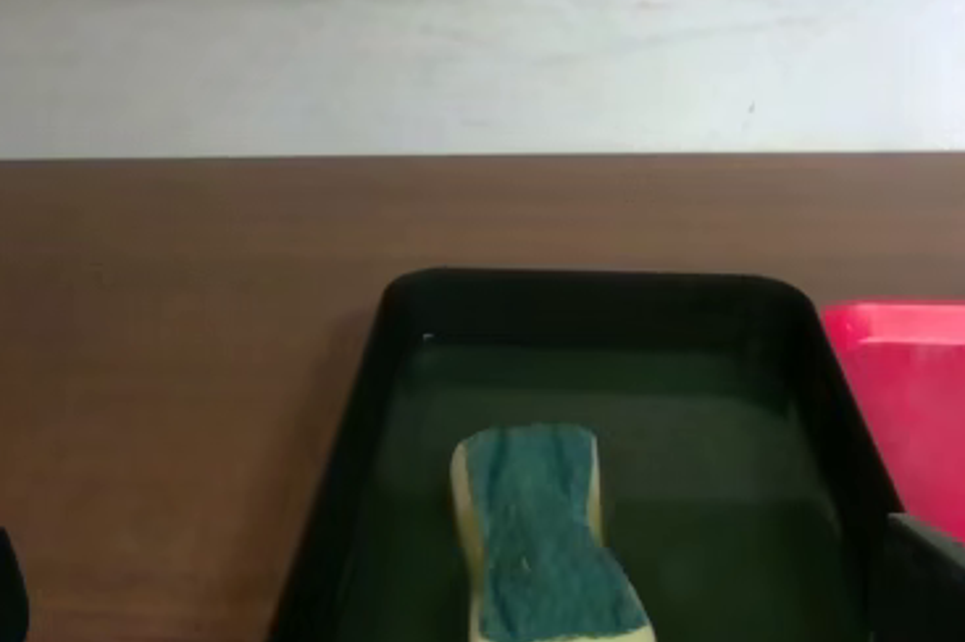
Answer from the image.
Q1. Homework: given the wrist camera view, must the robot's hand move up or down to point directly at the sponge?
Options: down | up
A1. down

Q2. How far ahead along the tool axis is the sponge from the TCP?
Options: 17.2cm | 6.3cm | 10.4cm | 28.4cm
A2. 10.4cm

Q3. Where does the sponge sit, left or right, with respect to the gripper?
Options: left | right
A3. right

